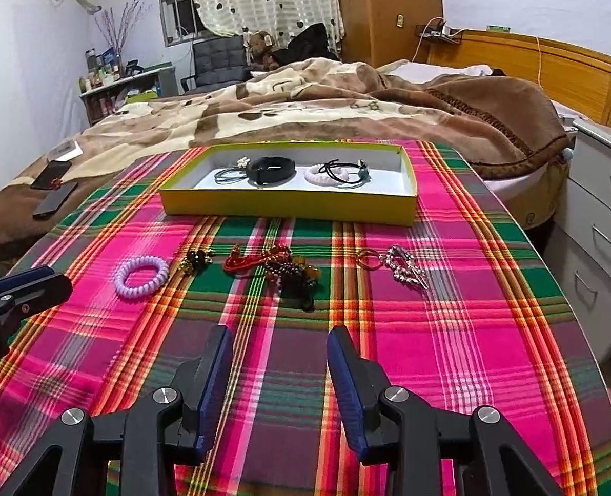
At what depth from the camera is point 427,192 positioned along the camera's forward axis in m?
0.36

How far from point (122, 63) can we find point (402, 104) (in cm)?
248.6

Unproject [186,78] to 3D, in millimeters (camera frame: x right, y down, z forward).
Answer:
(-979, -1457, 2264)

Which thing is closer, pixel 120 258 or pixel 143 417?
pixel 143 417

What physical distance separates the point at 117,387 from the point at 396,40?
2257 mm

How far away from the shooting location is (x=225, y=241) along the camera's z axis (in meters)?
0.30

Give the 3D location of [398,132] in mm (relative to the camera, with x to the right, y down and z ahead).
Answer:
(233, -285, 726)

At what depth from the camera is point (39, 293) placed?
0.437ft

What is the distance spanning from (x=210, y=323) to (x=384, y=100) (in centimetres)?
119.4

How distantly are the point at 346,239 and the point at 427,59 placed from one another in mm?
2129

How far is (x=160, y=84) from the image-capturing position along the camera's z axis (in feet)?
6.75

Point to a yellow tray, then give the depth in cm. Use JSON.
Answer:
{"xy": [285, 206], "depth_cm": 31.4}

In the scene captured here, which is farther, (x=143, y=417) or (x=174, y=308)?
(x=174, y=308)

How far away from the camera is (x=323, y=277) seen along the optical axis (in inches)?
9.74

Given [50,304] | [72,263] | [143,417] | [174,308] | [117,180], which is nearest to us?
[143,417]

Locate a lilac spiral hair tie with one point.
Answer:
(141, 274)

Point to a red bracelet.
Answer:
(246, 261)

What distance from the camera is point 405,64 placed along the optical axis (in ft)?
5.38

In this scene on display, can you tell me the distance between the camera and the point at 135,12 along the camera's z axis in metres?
1.89

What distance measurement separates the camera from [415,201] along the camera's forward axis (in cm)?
28.3
